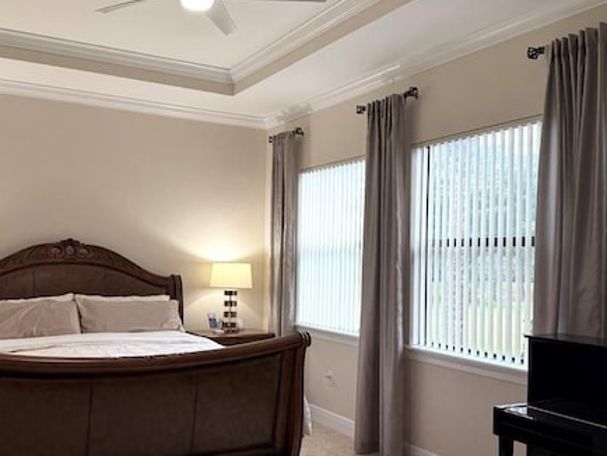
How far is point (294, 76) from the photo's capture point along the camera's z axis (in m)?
4.92

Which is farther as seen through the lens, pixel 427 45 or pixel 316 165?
pixel 316 165

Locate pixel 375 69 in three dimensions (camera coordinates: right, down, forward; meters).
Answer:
(0.52, -1.15, 4.73)

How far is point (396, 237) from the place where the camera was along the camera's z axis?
174 inches

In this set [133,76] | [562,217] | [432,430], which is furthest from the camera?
[133,76]

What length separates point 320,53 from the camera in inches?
174

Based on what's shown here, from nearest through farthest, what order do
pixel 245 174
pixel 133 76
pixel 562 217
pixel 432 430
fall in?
pixel 562 217, pixel 432 430, pixel 133 76, pixel 245 174

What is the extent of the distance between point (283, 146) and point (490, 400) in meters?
3.01

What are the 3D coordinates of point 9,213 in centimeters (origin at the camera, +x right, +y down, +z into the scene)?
(-241, -12, 517)

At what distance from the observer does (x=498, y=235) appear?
12.7 feet

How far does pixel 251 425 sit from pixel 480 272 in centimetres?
166

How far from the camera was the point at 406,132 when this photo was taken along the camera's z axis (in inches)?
178

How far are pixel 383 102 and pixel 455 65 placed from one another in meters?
0.61

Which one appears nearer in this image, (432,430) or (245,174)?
(432,430)

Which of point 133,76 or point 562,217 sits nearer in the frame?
point 562,217

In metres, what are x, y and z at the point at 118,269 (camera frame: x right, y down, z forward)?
(-1.60, 0.36, 5.49)

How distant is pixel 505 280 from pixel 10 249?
12.5 feet

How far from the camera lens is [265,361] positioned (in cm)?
364

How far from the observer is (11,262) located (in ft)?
16.6

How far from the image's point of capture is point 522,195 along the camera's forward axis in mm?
3719

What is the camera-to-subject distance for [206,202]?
6.07 meters

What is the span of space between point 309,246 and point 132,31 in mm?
2368

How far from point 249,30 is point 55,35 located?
1.41 metres
